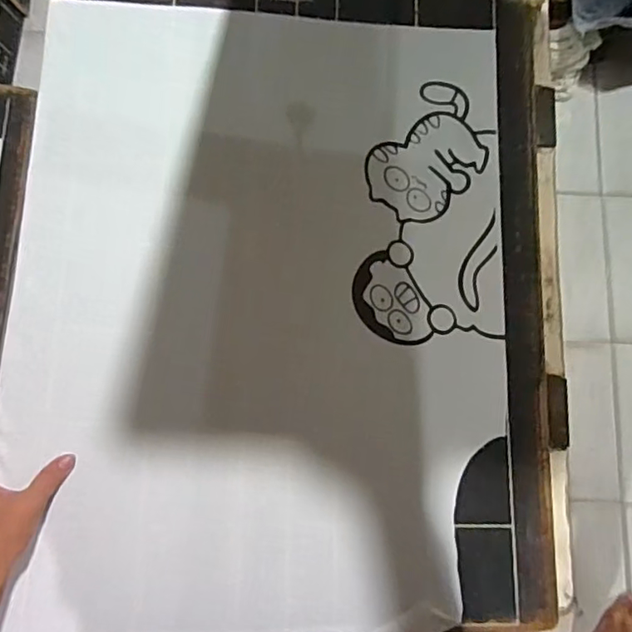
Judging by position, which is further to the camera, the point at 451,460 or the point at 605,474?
the point at 605,474

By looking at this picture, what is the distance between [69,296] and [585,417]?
1356 mm

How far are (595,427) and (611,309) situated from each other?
0.316 meters

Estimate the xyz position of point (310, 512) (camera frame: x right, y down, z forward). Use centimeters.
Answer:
(-0.9, 21.0, 57.0)

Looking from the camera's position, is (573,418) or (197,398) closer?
(197,398)

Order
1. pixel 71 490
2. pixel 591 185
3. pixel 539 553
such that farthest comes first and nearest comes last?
pixel 591 185, pixel 539 553, pixel 71 490

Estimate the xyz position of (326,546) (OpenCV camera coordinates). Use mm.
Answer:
(8, 245, 567)

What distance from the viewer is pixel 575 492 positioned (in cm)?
143.8

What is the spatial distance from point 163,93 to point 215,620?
58.0 centimetres

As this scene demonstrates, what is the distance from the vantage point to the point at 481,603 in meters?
0.583

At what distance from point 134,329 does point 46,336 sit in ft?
0.295

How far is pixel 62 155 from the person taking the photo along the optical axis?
0.594 metres

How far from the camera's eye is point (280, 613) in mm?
528

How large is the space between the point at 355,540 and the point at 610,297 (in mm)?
1228

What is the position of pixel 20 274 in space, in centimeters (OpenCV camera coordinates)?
(-31.7, -4.3, 55.6)

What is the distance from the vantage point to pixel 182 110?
25.03 inches

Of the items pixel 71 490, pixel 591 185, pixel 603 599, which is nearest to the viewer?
pixel 71 490

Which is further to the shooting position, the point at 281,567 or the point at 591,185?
the point at 591,185

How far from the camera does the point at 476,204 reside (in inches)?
26.67

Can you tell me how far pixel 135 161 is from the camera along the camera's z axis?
613 millimetres

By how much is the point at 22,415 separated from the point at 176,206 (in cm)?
27.8

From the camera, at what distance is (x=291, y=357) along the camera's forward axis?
59.0 centimetres

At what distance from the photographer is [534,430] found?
25.17 inches
